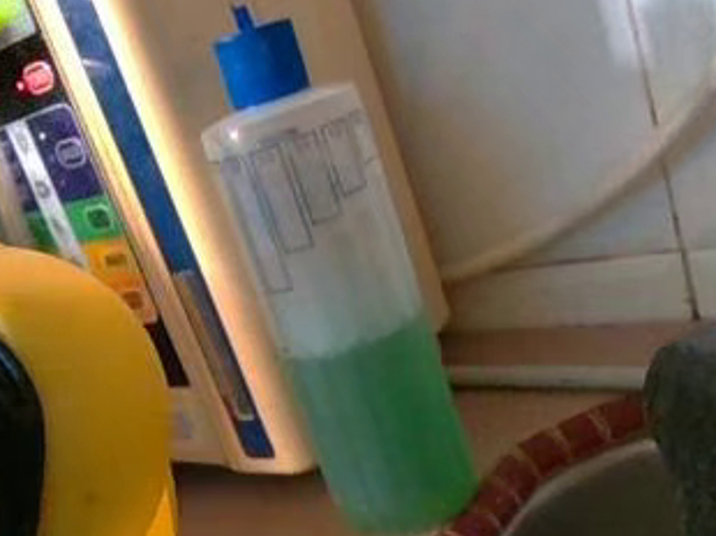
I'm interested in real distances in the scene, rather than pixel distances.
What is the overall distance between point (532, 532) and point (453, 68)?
24.0 centimetres

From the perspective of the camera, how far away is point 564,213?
48.0 centimetres

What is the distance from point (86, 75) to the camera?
1.218 ft

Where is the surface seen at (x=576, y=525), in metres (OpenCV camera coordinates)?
(0.093, 0.110, 0.395)

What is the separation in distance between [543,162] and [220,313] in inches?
7.67

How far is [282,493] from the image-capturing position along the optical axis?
1.408 feet

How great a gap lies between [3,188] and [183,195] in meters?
0.101

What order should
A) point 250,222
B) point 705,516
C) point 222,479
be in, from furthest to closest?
point 222,479, point 250,222, point 705,516

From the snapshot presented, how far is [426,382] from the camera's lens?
363mm

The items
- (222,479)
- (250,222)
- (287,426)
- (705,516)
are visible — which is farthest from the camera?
(222,479)

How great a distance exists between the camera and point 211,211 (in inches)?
14.47

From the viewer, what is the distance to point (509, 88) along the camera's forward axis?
0.480 metres

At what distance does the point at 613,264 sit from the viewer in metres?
0.485

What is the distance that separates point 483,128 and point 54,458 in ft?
1.403

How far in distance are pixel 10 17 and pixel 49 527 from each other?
1.124 feet

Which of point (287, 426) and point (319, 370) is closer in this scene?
point (319, 370)

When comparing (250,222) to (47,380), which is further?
(250,222)

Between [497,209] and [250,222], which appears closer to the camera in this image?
[250,222]

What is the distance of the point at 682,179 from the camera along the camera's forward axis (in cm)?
45.1

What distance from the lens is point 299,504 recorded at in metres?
0.414

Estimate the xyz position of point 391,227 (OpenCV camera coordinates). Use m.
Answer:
(0.012, -0.015, 0.354)

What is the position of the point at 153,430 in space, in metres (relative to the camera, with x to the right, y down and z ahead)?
(-0.023, 0.018, 0.101)
